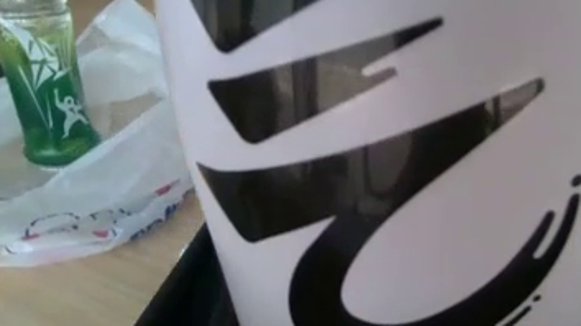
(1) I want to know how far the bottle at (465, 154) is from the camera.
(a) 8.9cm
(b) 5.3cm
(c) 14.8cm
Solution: (b)
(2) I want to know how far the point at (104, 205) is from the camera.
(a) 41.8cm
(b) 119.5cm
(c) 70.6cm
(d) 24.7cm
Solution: (a)
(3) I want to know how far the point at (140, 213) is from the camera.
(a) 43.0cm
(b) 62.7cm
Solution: (a)
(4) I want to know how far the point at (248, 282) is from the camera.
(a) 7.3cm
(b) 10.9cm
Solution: (a)
